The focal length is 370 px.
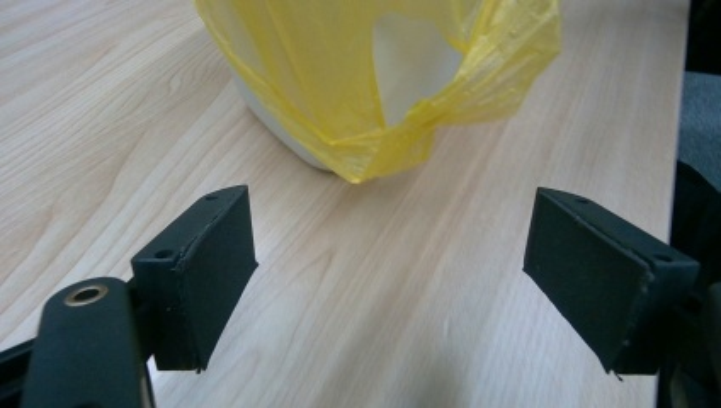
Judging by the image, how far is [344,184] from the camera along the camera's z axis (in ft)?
0.597

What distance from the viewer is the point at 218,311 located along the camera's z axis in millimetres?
77

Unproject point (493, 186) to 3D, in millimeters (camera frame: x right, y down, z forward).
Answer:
(65, -9, 180)

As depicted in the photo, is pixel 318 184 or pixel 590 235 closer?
pixel 590 235

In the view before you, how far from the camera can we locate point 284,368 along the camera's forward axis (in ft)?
0.434

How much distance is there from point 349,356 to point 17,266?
0.148 meters

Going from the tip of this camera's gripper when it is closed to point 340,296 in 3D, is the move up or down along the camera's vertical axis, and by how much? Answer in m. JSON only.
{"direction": "down", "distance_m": 0.029}

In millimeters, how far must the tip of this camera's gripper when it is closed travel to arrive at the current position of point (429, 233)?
55

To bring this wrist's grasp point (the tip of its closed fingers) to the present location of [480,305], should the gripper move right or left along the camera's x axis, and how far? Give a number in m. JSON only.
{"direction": "right", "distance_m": 0.037}

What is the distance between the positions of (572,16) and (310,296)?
28.5cm

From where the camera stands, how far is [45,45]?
0.268 m

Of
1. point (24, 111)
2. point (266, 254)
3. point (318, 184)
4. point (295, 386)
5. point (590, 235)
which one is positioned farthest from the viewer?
point (24, 111)

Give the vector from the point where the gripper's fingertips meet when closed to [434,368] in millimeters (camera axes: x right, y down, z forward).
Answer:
(17, 51, 18)

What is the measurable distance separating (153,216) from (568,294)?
0.170 m

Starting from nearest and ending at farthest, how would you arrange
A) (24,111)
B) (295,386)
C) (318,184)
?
(295,386)
(318,184)
(24,111)

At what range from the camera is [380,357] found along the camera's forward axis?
134 millimetres

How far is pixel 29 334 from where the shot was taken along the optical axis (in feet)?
0.458

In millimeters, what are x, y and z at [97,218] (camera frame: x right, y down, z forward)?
(-124, 7, 172)

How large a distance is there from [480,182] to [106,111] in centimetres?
21.9

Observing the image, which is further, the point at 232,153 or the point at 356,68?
the point at 232,153

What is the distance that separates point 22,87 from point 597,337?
0.327 metres

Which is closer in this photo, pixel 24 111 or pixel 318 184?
pixel 318 184

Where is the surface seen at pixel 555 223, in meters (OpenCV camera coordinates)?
(0.044, 0.004, 0.084)

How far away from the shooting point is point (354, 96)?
0.500 ft

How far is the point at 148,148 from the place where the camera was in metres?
0.200

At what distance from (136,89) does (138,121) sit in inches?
1.32

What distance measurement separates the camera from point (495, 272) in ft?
0.500
